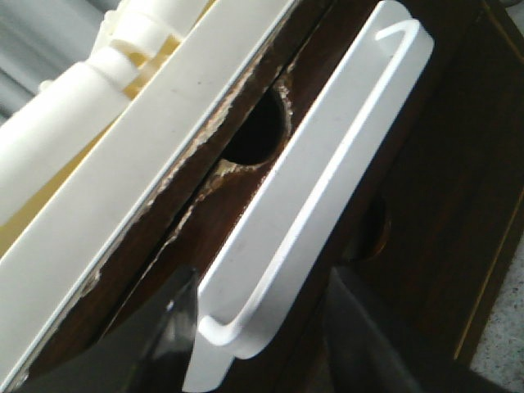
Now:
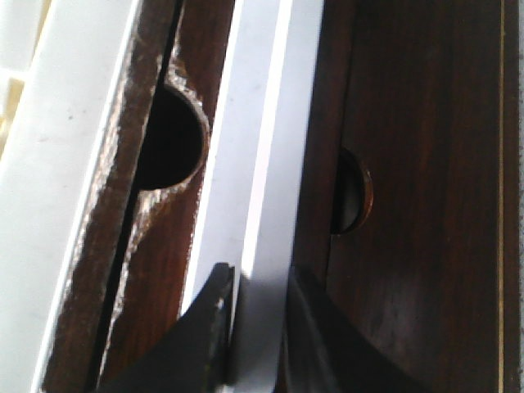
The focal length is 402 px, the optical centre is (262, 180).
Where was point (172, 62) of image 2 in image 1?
[284, 74]
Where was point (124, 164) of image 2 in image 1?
[223, 134]
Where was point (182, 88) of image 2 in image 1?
[283, 96]
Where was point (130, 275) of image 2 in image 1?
[191, 216]
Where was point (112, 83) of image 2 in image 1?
[237, 71]
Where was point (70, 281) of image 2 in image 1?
[152, 201]
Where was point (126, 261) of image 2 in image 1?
[193, 205]
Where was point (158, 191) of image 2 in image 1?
[234, 164]
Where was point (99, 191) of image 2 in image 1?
[198, 146]
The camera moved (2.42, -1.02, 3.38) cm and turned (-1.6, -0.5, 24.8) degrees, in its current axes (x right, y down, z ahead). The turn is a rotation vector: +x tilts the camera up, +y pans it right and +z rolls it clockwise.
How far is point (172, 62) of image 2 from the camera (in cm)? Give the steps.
Same point in image 1: (284, 74)
Lens distortion: small
Without the rotation = (284, 74) rotated by (1.6, 0.5, -24.8) degrees = (238, 62)
Shift in x = 238 − 172 = 66 px
Pixels from centre = 238 − 262 = -24 px
Depth = (focal length × move right − pixels from centre × move ahead) ÷ shift = (402 × 2.42 − (-24) × 3.38) ÷ 66 = (972.84 − (-81.12)) ÷ 66 = 1053.96 ÷ 66 = 16.0 cm
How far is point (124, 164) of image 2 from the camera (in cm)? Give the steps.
Same point in image 1: (223, 134)
Lens distortion: small
Without the rotation = (223, 134) rotated by (1.6, 0.5, -24.8) degrees = (208, 143)
Shift in x = 208 − 124 = 84 px
Pixels from centre = 208 − 262 = -54 px
Depth = (focal length × move right − pixels from centre × move ahead) ÷ shift = (402 × 2.42 − (-54) × 3.38) ÷ 84 = (972.84 − (-182.52)) ÷ 84 = 1155.36 ÷ 84 = 13.8 cm
